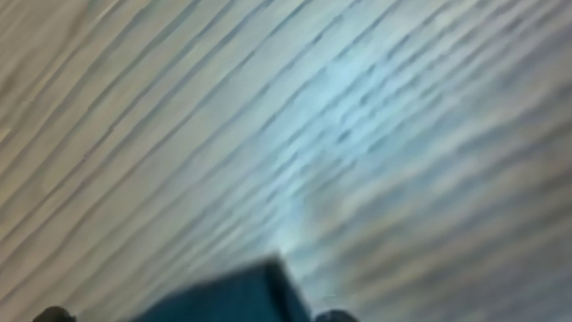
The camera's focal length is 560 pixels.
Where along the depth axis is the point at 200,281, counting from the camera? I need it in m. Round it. 0.20 m
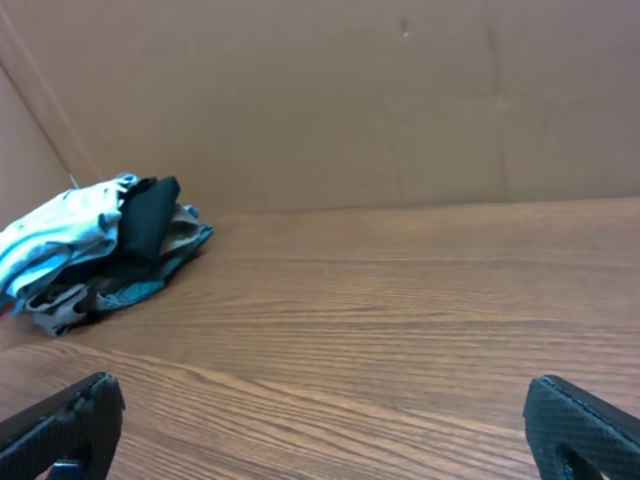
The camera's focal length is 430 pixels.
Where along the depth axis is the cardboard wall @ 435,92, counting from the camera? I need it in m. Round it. 0.56 m
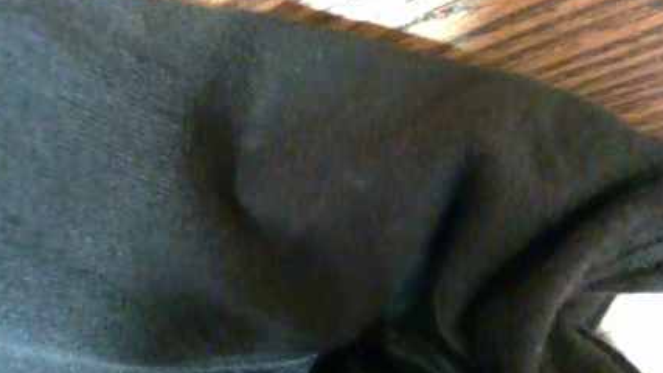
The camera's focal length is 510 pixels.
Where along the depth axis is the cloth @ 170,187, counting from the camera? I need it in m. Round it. 0.08 m
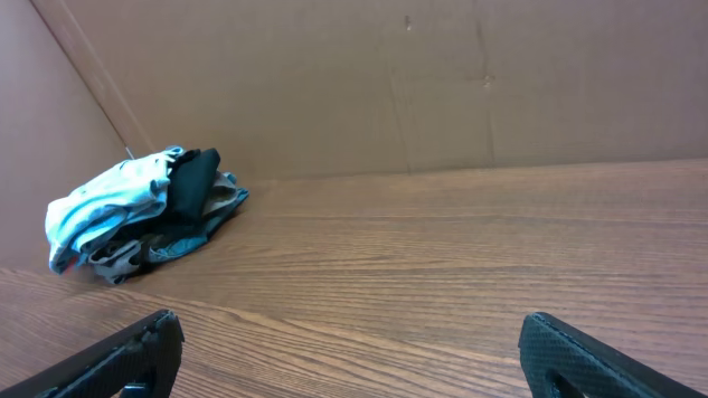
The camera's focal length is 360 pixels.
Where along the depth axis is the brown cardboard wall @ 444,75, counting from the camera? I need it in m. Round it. 0.56 m
